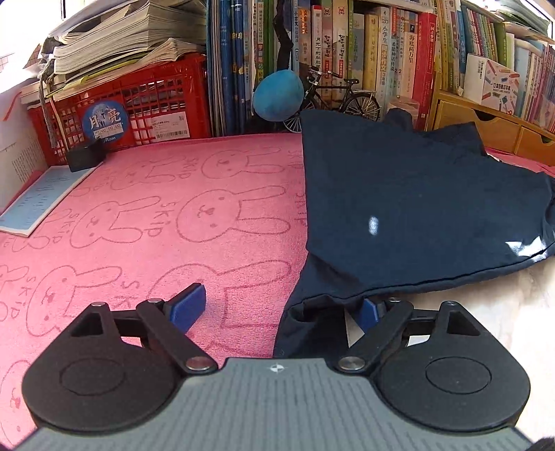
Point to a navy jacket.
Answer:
(416, 208)

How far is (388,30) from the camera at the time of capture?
0.301 metres

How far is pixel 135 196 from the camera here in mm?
258

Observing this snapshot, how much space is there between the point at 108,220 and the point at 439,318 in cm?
27.9

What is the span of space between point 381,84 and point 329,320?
0.400 meters

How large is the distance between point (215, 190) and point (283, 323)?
0.555 ft

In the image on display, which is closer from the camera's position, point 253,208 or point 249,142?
point 253,208

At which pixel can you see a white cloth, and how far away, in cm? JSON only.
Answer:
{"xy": [486, 312], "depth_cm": 11.8}

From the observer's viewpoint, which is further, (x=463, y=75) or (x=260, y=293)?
(x=463, y=75)

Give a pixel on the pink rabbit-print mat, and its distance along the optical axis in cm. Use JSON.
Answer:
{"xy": [173, 215], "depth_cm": 22.8}

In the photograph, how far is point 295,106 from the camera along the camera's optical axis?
12.97 inches

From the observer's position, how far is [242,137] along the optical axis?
1.173 feet

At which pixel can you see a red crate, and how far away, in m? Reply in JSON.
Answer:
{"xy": [139, 104], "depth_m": 0.322}

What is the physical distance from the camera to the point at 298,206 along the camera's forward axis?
0.234 m

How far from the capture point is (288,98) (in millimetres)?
316

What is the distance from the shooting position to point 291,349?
0.120 m

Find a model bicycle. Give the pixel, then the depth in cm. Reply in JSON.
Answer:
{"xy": [333, 94], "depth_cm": 36.4}

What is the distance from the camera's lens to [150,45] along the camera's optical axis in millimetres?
232

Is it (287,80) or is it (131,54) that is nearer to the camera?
(131,54)

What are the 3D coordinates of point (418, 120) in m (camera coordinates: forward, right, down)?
(0.365, 0.238, -0.175)

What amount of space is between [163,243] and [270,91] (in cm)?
23.6

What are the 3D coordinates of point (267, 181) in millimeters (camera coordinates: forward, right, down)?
(270, -10, -45)
